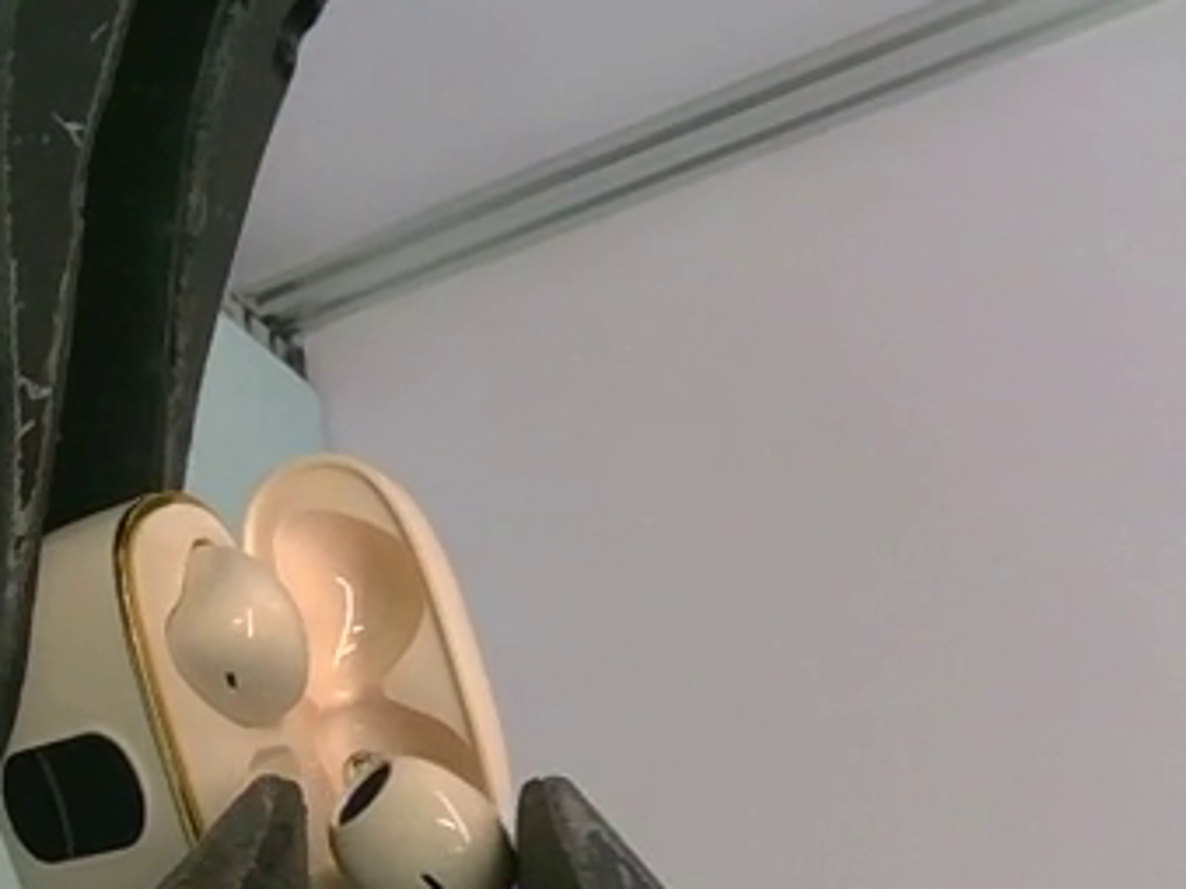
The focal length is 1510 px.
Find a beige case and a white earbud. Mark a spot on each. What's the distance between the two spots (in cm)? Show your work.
Beige case: at (341, 537), depth ≈ 16.2 cm
White earbud: at (239, 624), depth ≈ 14.7 cm
Gap in the image plane ≈ 1.3 cm
Depth gap = 16.2 - 14.7 = 1.5 cm
Straight-line distance = √(gap in the image plane² + depth gap²) = √(1.3² + 1.5²) = 2.0 cm
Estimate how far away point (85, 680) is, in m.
0.148
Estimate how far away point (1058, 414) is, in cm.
74.4
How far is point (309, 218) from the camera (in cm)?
92.6
